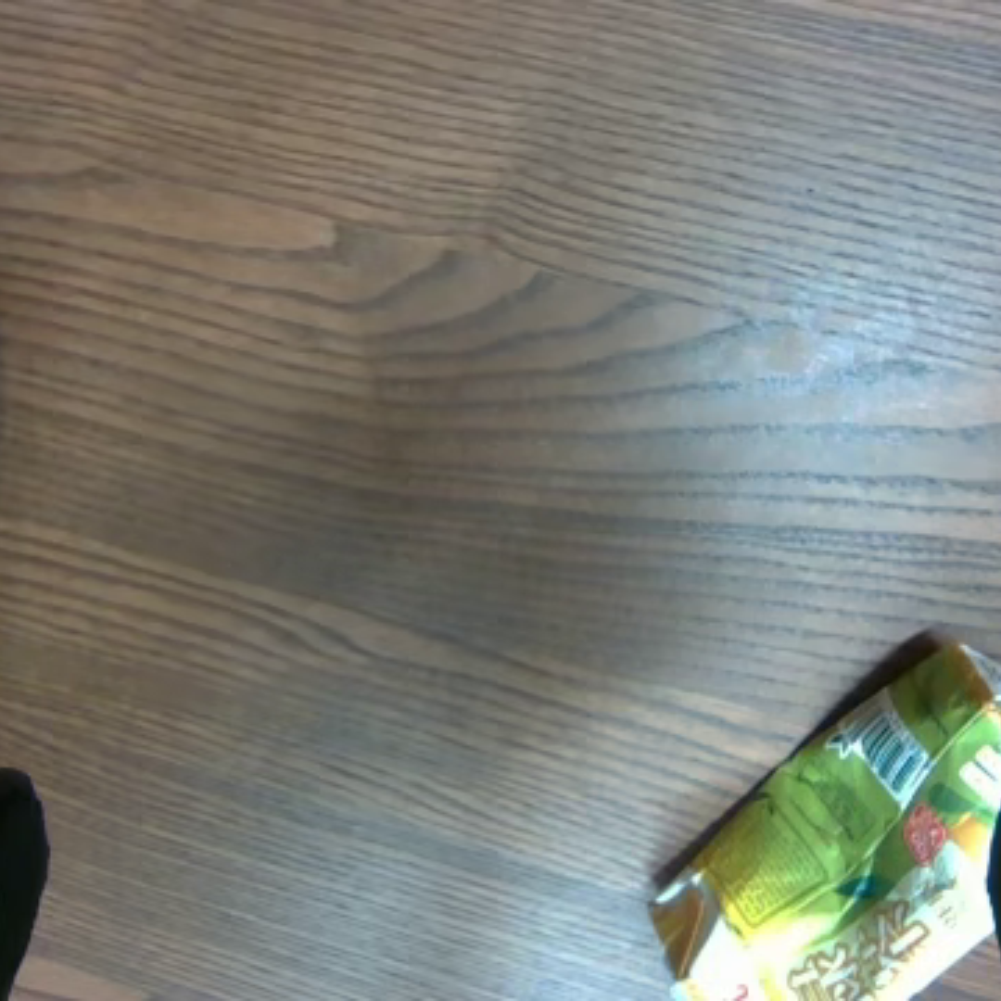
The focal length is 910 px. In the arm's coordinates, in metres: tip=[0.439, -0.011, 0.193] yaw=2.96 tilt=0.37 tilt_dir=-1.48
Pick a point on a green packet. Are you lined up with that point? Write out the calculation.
Green packet: pixel (821, 907)
Going straight down, the gripper lands at: (560, 543)
Gap right in the picture ≈ 0.079 m
Gap up in the picture ≈ -0.097 m
Picture right, in the arm's axes = (cos(yaw), sin(yaw)) = (cos(2.96), sin(2.96)) = (-0.984, 0.181)
Picture up, in the arm's axes = (-sin(yaw), cos(yaw)) = (-0.181, -0.984)
Move = gap right · picture right + gap up · picture up = 0.079 · (-0.984, 0.181) + (-0.097) · (-0.181, -0.984) = (-0.060, 0.110) m
Target = tip + move = (0.439, -0.011) + (-0.060, 0.110) = (0.379, 0.099) m
Length of the move = √((-0.060)² + 0.110²) = 0.125 m
Lined up (within 0.02 m)? 0.125 ≥ 0.02, so no
